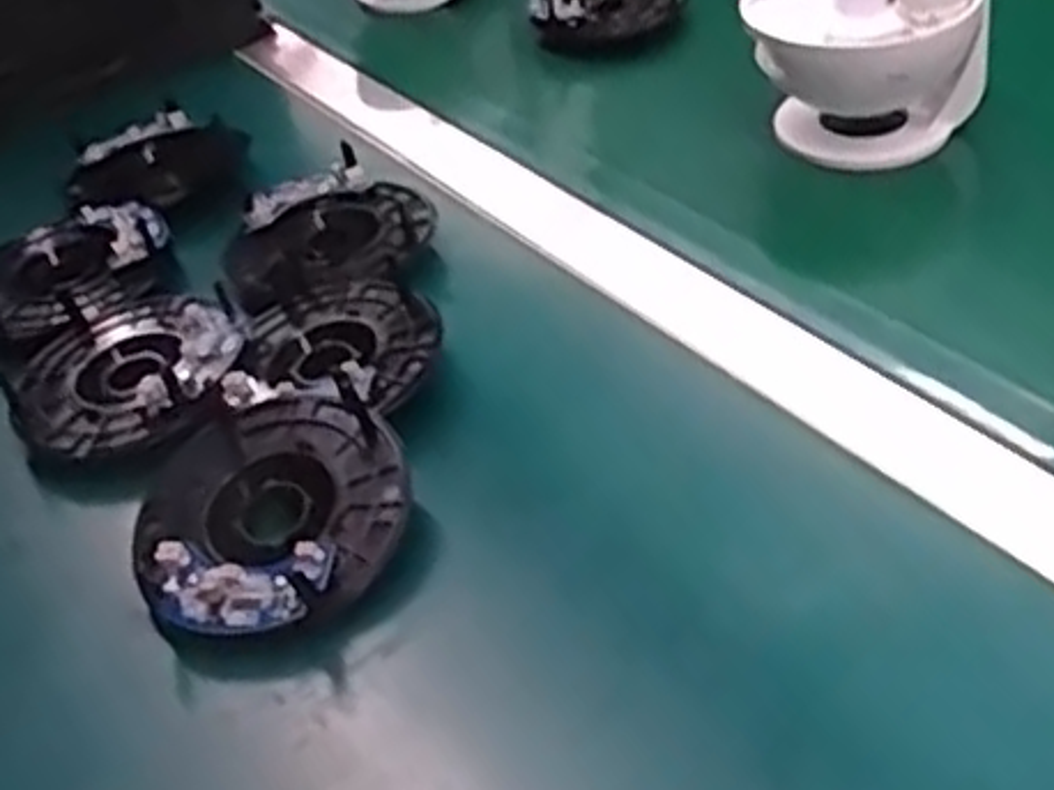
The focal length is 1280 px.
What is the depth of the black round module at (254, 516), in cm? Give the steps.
Opposite edges: (136, 516), (411, 516)
Actual size ≈ 10.0 cm
Size in pixels = 411 - 136 = 275 px
Depth = focal length · actual size / size in pixels = 1280 · 10.0 / 275 = 46.5 cm
